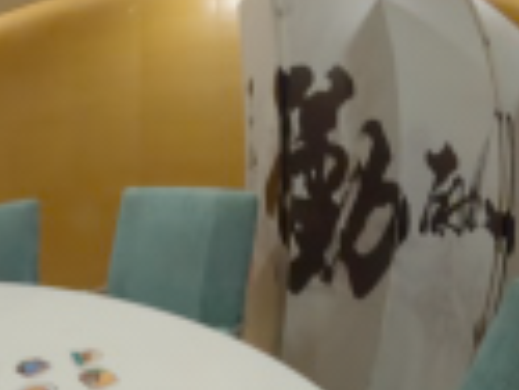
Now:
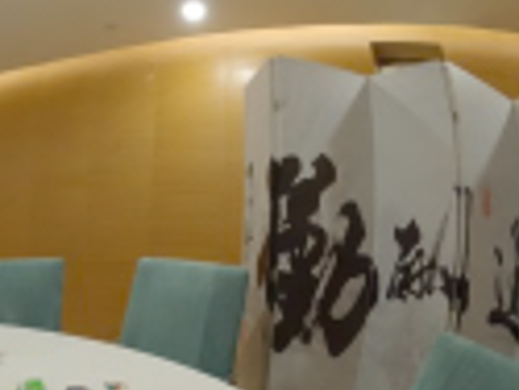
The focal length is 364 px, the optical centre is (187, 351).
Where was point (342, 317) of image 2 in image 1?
[368, 252]
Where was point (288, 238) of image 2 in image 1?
[302, 158]
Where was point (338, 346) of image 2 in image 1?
[363, 286]
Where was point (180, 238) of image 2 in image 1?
[174, 171]
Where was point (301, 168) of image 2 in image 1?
[313, 79]
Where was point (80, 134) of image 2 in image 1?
[59, 73]
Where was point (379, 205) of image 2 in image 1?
[406, 127]
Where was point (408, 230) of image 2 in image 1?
[443, 155]
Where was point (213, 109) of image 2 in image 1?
[204, 36]
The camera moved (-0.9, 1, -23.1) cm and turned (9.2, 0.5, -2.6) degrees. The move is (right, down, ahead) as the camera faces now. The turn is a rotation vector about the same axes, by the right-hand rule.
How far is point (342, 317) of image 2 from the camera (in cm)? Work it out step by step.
Match in image 1: (368, 252)
Lens distortion: too large to triangulate
Estimated depth ≈ 136.2 cm
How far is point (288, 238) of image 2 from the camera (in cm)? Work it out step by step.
Match in image 1: (302, 158)
Lens distortion: too large to triangulate
Estimated depth ≈ 124.2 cm
